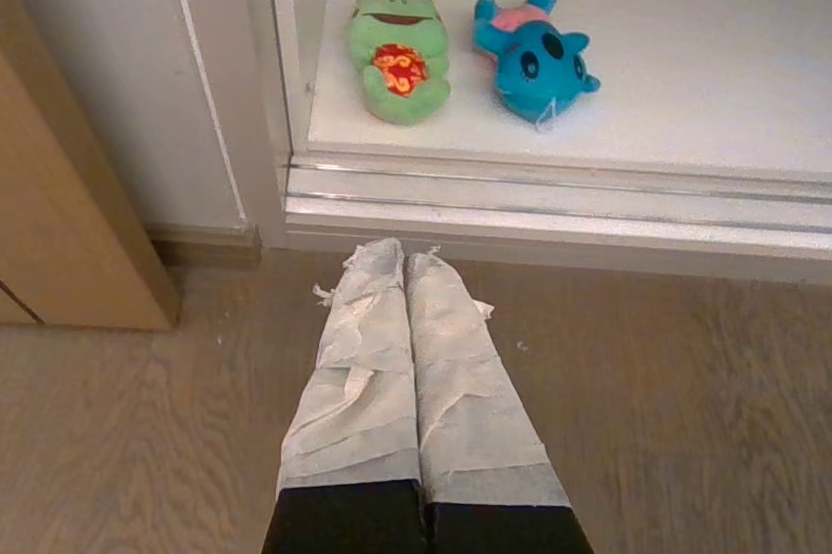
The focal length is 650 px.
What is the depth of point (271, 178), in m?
0.68
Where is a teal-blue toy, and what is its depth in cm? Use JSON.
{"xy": [542, 76], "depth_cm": 73.3}
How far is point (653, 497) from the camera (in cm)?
68.0
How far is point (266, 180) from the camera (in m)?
0.69
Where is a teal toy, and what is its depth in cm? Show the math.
Position in the image: (395, 26)
Edge pixels: (351, 57), (446, 53)
Apparent size = √((446 − 351)² + (57 − 53)²) = 95 px
Real size ≈ 11.6 cm
Depth = focal length × real size / apparent size = 650 × 11.6 / 95 = 79.4 cm
